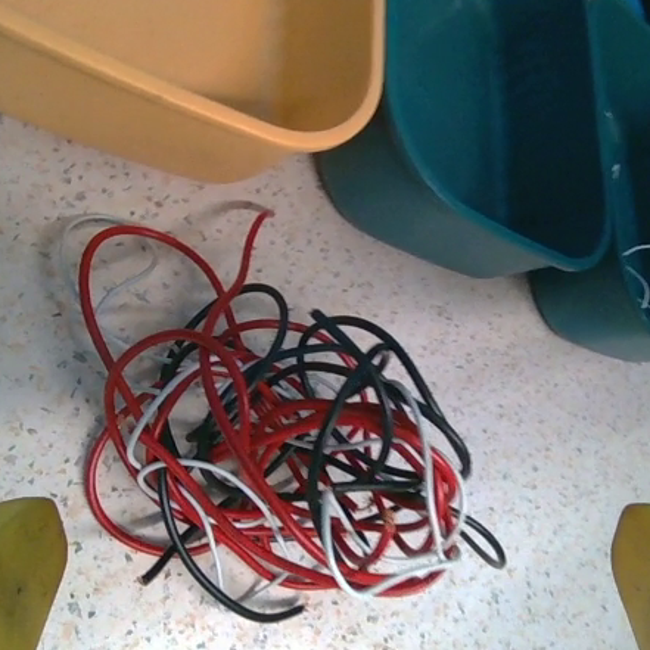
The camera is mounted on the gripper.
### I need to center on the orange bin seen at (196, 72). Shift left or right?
left

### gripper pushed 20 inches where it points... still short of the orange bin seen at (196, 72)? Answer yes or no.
No.

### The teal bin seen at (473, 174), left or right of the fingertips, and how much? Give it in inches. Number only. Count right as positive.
+3.2

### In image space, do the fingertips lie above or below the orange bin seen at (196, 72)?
Below.

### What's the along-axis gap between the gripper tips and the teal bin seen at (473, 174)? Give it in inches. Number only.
11.2

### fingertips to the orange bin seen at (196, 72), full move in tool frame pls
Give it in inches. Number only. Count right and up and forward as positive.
(-2.4, +2.2, +7.7)

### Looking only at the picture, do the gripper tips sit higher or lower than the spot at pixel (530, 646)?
Higher.

